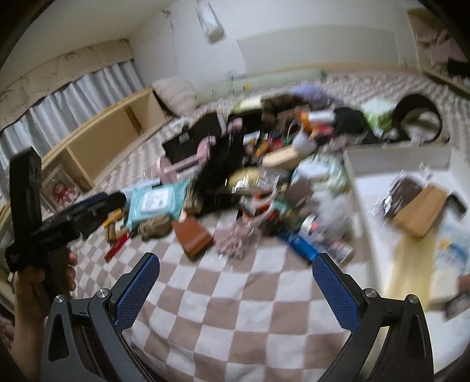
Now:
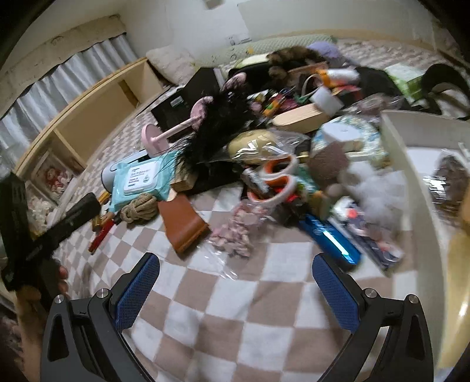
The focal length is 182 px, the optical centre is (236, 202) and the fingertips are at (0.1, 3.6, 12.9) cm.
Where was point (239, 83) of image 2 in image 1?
[237, 130]
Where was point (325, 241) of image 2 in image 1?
[295, 245]
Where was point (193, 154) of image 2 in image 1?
[200, 185]
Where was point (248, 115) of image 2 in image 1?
[244, 155]
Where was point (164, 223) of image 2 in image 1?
[177, 237]
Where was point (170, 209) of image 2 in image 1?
[181, 226]
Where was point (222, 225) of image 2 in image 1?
[223, 237]
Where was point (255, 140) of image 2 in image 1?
[247, 178]
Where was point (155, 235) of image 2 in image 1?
[169, 246]
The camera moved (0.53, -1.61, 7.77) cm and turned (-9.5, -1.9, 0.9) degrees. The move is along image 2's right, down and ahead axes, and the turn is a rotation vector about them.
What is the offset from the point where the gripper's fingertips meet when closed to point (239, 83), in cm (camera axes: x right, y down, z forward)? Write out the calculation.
Same point in image 1: (237, 130)
Lens distortion: too large to triangulate
Depth ≈ 25.2 cm
Right of the camera ≈ 0.4 cm
Down from the camera ≈ -19.4 cm
Offset = (right, down, depth) − fingertips = (0.4, -19.4, 25.2) − (0.1, 3.6, 12.9) = (0.3, -23.0, 12.3) cm
Between the fingers? no
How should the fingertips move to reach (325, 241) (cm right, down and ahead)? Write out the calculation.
Same point in image 1: (295, 245)
Lens distortion: large, but it mostly cancels out here
Without the rotation = (295, 245) rotated by (9.5, 1.9, -0.9) degrees = (301, 213)
Shift in y = 213 − 241 = -28 px
Pixels from centre = 213 − 202 = 11 px
Depth = (focal length × move down − pixels from centre × move ahead) / shift = (182 × (-1.61) − 11 × 7.77) / (-28) = (-293.02 − 85.47) / (-28) = -378.49 / (-28) = 13.5 cm
Right of the camera ≈ 7.3 cm
Down from the camera ≈ 3.2 cm
Offset = (right, down, depth) − fingertips = (7.3, 3.2, 13.5) − (0.1, 3.6, 12.9) = (7.2, -0.4, 0.6) cm
Between the fingers? no
